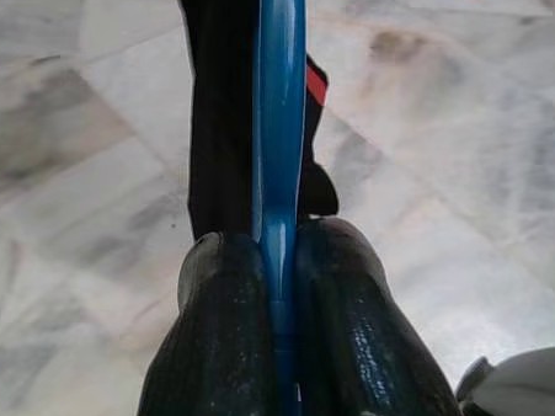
Q: Checking: how far is the spot at pixel (396, 169) from my camera right now?
[a] 197 cm
[b] 402 cm
[c] 818 cm
[d] 97 cm
A: d
Q: The spot at pixel (443, 347) and the spot at pixel (143, 134): distance?
[a] 41 cm
[b] 68 cm
A: b
Q: Not the pixel distance, the real one: how far is the spot at pixel (396, 169) from the spot at pixel (41, 308)?
[a] 70 cm
[b] 35 cm
[c] 139 cm
[d] 18 cm
A: a
Q: In the actual world, the spot at pixel (6, 246) is how far from the spot at pixel (83, 76)?
[a] 65 cm
[b] 40 cm
[c] 106 cm
A: b
Q: How far away does the spot at pixel (443, 347) sit from the point where this was shot?
[a] 45 cm
[b] 156 cm
[c] 24 cm
[d] 83 cm
A: d
